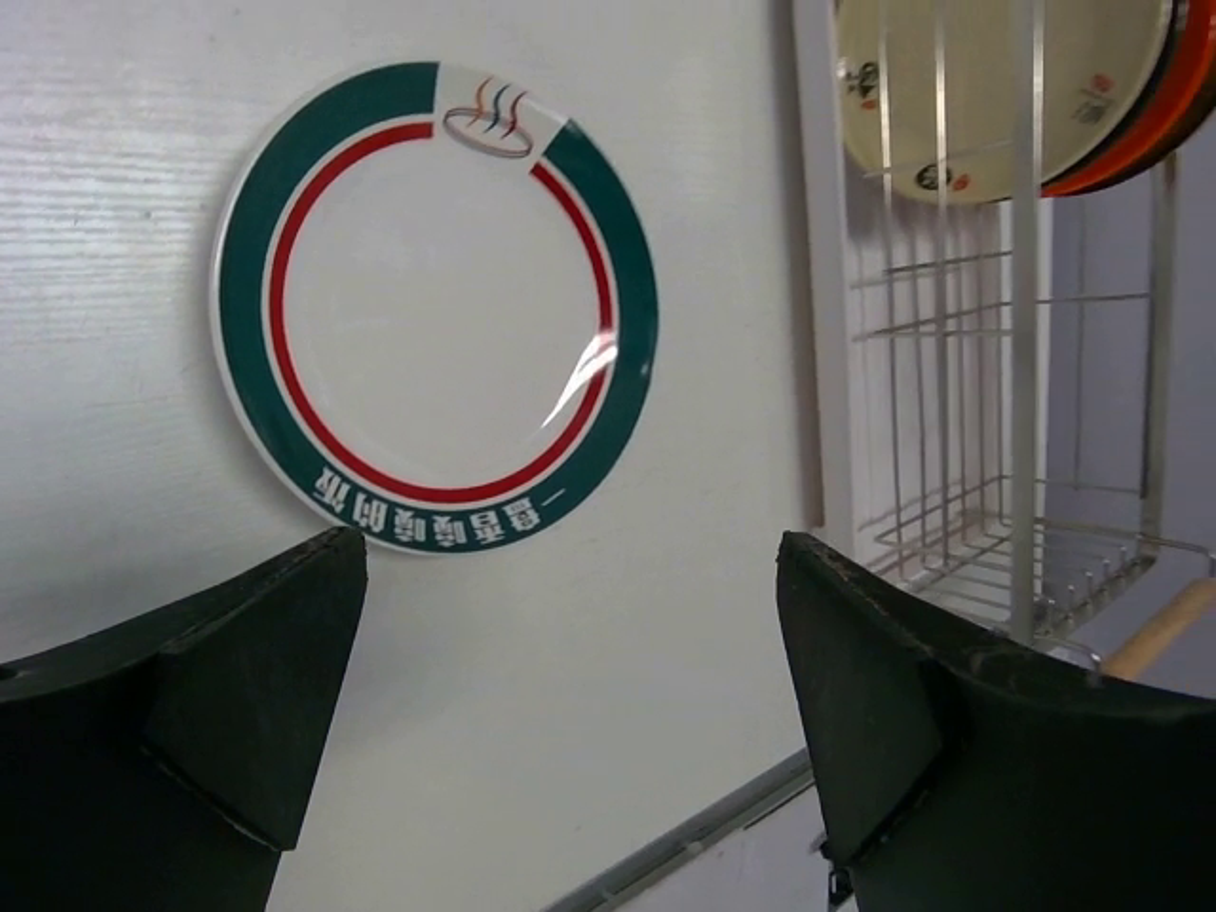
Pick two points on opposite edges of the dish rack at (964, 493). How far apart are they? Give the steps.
Actual span ~ 21.6 cm
Edge pixels: (817, 338), (1170, 319)
Span in the image = sqrt((1170 - 817)**2 + (338 - 319)**2) = 354 px
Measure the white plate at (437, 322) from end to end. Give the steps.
Actual span ~ 19.1 cm
Edge pixels: (435, 63), (435, 551)
Span in the image = 551 - 63 = 488 px
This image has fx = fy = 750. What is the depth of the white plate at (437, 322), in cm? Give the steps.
Depth = focal length * actual span / span in the image = 750 * 19.1 / 488 = 29.4 cm
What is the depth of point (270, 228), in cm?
26.3
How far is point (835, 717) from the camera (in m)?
0.112
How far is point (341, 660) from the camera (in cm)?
13.9
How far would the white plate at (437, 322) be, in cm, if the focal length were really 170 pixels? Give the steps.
Depth = focal length * actual span / span in the image = 170 * 19.1 / 488 = 6.7 cm
